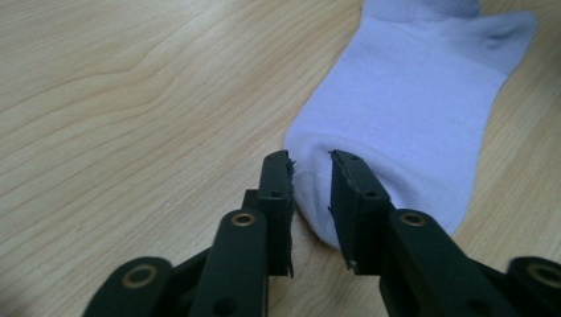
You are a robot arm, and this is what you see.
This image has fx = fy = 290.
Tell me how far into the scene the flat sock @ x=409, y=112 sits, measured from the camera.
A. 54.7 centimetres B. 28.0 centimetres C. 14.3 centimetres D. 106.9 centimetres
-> C. 14.3 centimetres
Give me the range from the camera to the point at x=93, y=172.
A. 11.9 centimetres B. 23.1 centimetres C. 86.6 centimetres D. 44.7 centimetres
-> A. 11.9 centimetres
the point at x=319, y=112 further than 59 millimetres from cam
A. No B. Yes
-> B. Yes
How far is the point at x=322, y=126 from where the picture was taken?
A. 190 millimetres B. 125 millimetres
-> B. 125 millimetres
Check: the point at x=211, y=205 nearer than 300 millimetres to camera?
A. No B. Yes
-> B. Yes
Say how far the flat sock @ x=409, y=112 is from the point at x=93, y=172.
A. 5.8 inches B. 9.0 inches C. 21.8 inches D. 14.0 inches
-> A. 5.8 inches
